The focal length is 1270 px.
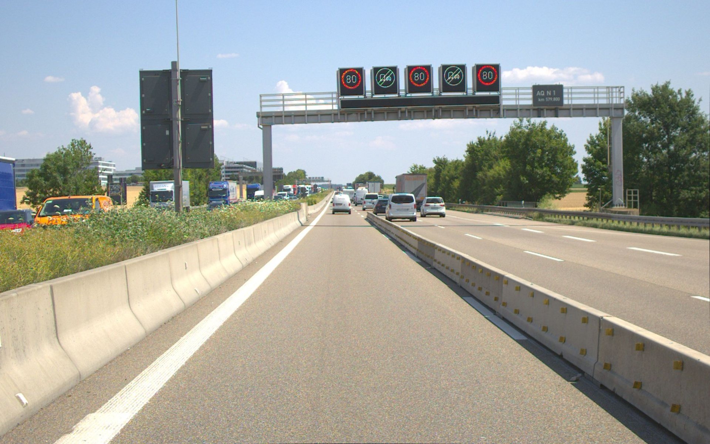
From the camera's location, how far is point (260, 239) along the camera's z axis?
32960 mm

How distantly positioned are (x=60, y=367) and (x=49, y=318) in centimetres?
39

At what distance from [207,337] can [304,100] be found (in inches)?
2322

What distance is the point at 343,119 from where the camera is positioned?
7166 centimetres

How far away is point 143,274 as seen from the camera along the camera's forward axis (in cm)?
1431

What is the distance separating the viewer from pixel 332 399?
9742 mm

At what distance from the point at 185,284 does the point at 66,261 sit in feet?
15.3

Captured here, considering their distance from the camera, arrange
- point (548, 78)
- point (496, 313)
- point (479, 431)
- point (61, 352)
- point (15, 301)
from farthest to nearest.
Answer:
point (548, 78), point (496, 313), point (61, 352), point (15, 301), point (479, 431)

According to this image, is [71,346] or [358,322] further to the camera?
[358,322]

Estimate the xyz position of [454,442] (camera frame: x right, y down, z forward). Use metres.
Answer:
(0.65, 1.42, 8.07)

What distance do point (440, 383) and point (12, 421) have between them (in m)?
3.88

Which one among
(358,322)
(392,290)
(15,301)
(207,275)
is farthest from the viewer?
(392,290)

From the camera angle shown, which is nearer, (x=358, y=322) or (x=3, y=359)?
(x=3, y=359)

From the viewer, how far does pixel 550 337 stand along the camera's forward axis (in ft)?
43.3

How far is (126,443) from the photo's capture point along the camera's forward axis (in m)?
7.98

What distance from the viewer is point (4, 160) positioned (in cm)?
5370

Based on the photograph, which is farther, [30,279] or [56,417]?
[30,279]

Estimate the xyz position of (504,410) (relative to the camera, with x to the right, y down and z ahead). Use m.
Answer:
(1.11, 1.40, 9.25)

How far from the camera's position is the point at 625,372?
9807 millimetres

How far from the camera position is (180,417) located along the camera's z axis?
29.3 feet

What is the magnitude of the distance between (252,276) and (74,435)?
16.8 m

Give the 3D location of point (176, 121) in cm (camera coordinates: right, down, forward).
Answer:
(-442, -238, 3175)

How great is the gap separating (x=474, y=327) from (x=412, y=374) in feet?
14.1
